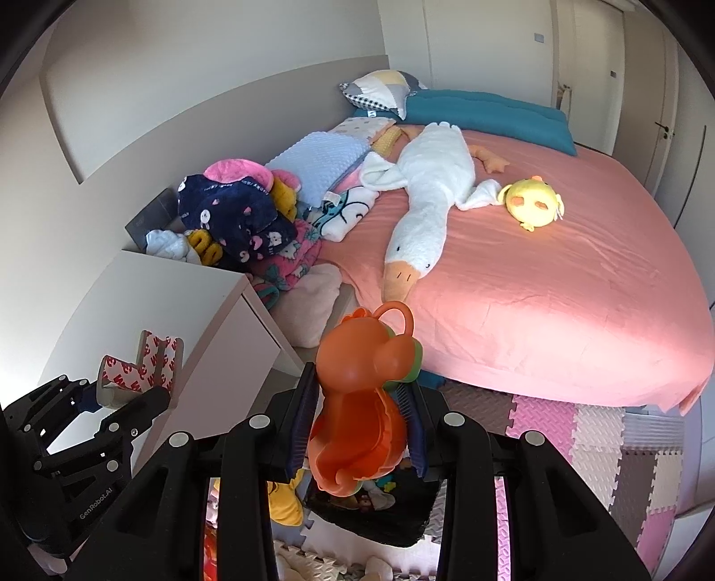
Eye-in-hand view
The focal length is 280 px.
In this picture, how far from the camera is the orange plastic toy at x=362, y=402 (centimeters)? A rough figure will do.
10 cm

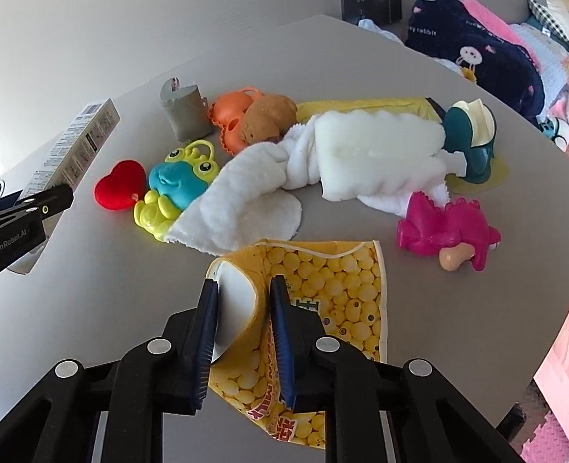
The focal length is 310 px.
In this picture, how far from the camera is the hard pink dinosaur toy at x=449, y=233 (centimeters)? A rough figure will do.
16 cm

